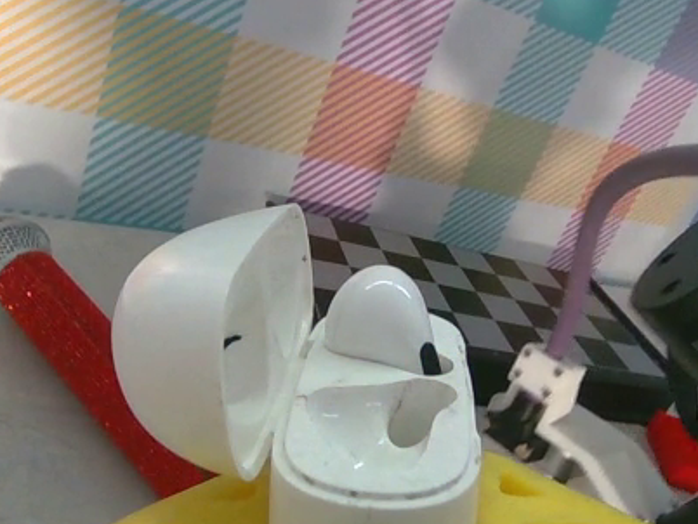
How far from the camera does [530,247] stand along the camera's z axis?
30.91 inches

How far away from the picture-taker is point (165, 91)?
52.8 cm

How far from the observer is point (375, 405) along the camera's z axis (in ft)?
0.229

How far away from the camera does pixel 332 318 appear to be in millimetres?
83

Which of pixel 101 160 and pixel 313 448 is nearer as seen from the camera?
pixel 313 448

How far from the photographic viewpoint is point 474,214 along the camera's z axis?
2.368 ft

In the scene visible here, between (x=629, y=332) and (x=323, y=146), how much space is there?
0.331 m

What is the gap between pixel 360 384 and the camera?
0.244ft

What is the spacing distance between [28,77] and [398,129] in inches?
12.16

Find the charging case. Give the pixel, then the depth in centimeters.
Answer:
(377,484), 5.8 centimeters

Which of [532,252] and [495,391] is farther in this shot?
[532,252]

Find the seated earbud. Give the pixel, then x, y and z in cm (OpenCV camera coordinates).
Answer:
(381,320), at (0.4, 0.7, 8.1)

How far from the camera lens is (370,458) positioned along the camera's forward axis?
0.202 ft

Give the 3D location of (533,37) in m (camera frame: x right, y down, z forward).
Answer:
(0.174, -0.211, 0.628)

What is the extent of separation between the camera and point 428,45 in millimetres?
591

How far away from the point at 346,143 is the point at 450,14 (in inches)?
5.65

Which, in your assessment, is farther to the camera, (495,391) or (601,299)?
(601,299)

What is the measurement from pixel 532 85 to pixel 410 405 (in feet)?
2.096

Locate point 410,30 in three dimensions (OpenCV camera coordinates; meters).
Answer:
(0.053, -0.198, 0.577)
